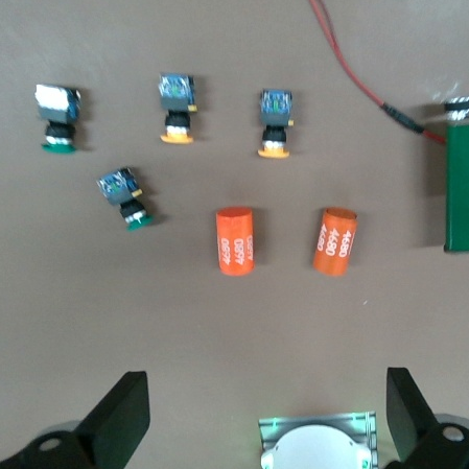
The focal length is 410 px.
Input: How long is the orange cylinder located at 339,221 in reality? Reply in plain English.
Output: Best guess, 8.6 cm.
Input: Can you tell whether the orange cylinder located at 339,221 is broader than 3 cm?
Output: yes
